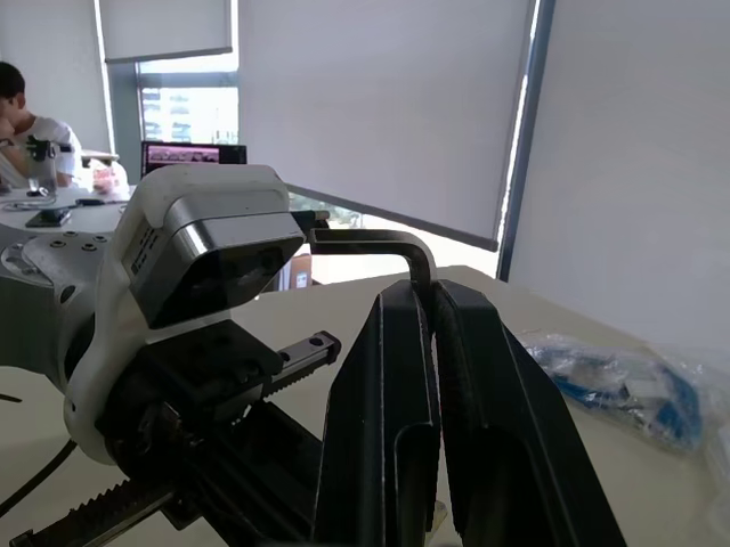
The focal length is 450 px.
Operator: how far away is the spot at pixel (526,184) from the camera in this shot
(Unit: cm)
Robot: 103.2 centimetres.
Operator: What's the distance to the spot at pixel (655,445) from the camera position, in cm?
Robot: 40.4 centimetres.
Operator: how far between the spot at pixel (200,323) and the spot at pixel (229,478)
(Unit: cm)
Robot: 5.1 centimetres.
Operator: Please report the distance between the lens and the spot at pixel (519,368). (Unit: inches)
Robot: 2.6 inches.
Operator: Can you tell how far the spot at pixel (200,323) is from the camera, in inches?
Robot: 6.0 inches.
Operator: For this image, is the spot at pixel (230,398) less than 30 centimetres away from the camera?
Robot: Yes.
